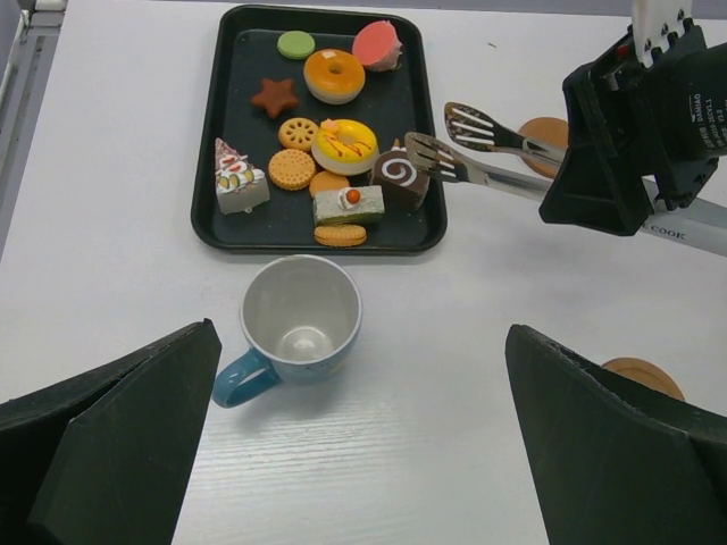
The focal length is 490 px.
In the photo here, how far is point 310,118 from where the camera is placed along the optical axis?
1.789ft

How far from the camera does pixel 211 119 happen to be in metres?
0.512

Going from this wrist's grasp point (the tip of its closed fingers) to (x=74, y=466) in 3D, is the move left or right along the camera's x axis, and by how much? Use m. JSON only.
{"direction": "left", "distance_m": 0.047}

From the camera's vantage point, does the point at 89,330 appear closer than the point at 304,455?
No

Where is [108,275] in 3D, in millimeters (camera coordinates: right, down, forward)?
(-226, 3, 442)

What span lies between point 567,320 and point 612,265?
88mm

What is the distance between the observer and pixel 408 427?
40.3 cm

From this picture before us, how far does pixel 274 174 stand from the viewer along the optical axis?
497 millimetres

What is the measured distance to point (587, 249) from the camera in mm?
501

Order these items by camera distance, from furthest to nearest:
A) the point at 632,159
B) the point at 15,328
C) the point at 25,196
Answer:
the point at 25,196, the point at 15,328, the point at 632,159

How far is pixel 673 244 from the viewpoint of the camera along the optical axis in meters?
0.514

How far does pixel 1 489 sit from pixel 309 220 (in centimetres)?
42.8

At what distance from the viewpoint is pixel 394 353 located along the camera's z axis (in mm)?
432

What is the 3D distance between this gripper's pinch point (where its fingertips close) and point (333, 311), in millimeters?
245

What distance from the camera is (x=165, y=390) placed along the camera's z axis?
11.2 cm

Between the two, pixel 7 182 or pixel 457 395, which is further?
pixel 7 182

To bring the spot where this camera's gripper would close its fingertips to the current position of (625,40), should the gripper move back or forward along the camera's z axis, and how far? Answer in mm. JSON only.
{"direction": "forward", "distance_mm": 102}

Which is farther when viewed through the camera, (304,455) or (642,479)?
(304,455)

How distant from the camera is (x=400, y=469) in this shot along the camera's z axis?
38.7 centimetres

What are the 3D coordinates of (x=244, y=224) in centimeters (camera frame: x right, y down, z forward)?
(-11.4, -4.6, 47.7)

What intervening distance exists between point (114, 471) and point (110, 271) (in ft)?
1.302

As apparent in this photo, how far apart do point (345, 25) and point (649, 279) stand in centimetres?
45.8

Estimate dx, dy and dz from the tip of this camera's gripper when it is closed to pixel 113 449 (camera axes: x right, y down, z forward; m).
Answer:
(-0.046, 0.014, -0.058)

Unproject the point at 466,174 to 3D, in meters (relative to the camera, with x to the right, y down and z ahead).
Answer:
(0.081, -0.077, 0.386)

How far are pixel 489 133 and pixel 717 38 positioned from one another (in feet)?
1.824

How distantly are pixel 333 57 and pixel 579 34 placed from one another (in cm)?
36.0

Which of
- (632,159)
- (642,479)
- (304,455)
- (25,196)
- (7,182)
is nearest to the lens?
(642,479)
